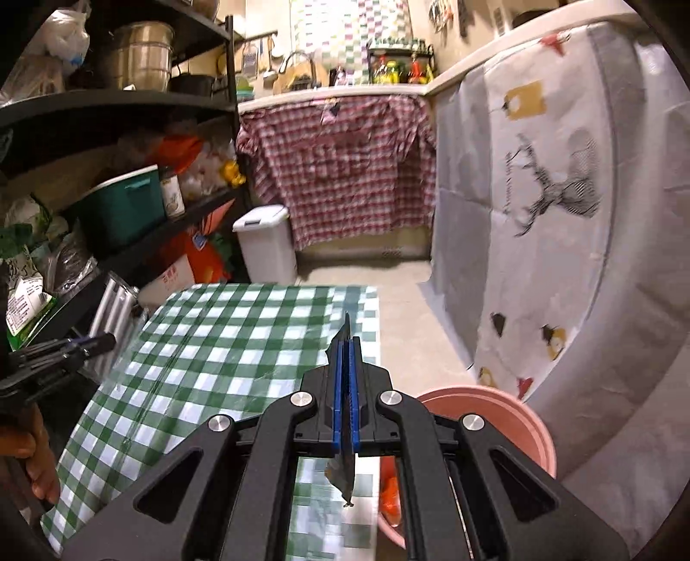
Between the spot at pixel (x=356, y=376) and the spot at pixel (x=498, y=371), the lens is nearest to the spot at pixel (x=356, y=376).
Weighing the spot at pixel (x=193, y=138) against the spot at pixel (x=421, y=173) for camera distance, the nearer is the spot at pixel (x=193, y=138).
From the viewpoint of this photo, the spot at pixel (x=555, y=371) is 282 mm away.
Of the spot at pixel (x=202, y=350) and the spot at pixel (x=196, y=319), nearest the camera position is the spot at pixel (x=202, y=350).
